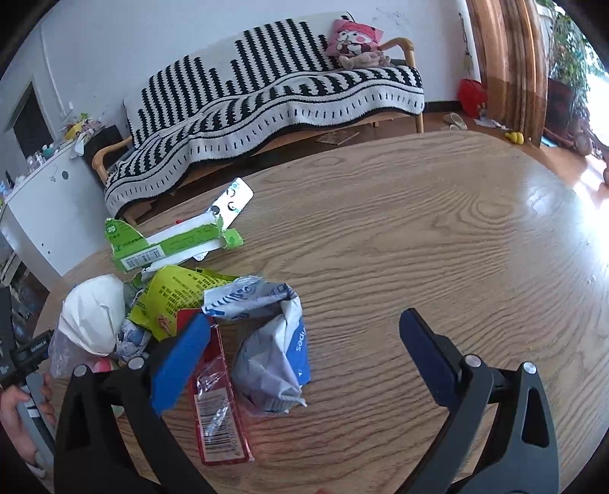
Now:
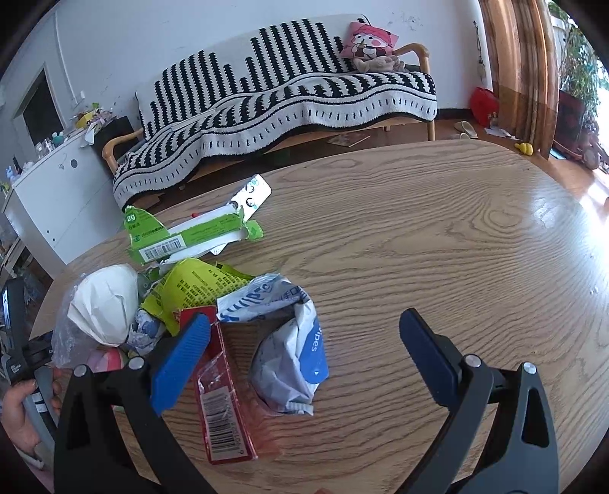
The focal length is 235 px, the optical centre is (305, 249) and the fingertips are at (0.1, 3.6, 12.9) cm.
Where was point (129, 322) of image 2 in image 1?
[115, 331]
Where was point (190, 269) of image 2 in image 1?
[171, 275]
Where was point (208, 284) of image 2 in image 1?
[188, 287]
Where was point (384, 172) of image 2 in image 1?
[368, 168]
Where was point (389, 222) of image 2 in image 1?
[371, 219]
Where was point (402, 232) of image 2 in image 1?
[385, 229]
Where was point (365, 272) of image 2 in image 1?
[347, 272]
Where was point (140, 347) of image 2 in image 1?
[127, 356]
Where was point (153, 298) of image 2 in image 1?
[138, 307]
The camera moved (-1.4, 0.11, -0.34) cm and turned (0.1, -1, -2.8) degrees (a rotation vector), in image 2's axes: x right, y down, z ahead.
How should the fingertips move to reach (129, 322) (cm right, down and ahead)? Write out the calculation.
In image 1: (115, 331)
Lens distortion: too large to triangulate
Depth ≈ 14.7 cm
Right of the camera ≈ -14.7 cm
Down from the camera ≈ 6.1 cm
From the fingertips = (right, down, depth) - fingertips = (-14.7, 6.1, 14.7) - (0.1, 3.6, 12.9) = (-14.8, 2.5, 1.8) cm
Between the fingers? no
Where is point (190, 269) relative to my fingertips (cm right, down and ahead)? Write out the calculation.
In image 1: (171, 275)
Lens distortion: too large to triangulate
Depth ≈ 16.3 cm
Right of the camera ≈ -8.8 cm
Down from the camera ≈ 1.5 cm
From the fingertips = (right, down, depth) - fingertips = (-8.8, 1.5, 16.3) - (0.1, 3.6, 12.9) = (-8.9, -2.1, 3.4) cm
Between the fingers? no
